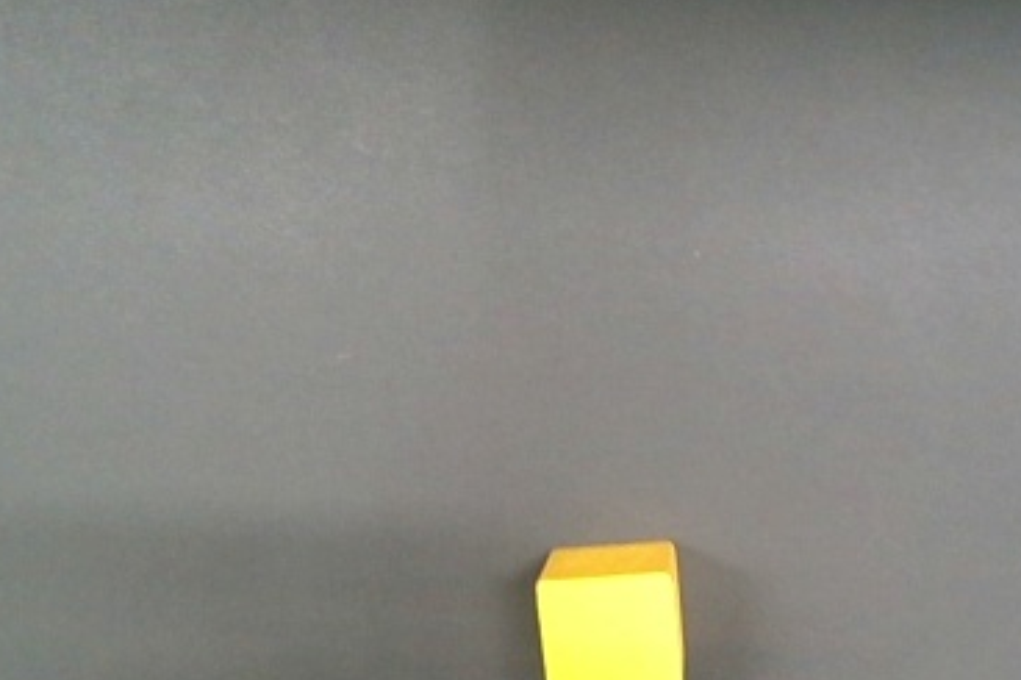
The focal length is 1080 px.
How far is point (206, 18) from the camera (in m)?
0.409
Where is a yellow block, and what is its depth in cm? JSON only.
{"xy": [608, 600], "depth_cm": 38.6}
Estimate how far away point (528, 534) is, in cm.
43.6
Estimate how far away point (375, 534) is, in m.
0.439
